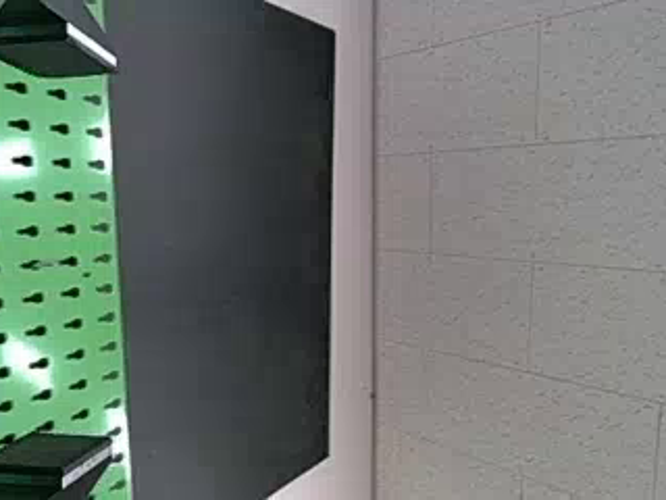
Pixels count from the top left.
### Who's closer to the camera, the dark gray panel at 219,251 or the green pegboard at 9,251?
green pegboard

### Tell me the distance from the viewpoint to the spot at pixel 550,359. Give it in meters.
1.129

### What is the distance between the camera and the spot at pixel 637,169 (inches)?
38.2

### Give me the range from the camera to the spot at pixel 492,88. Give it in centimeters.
115.8

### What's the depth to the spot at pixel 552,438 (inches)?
45.0

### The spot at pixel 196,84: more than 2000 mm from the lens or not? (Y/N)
N.

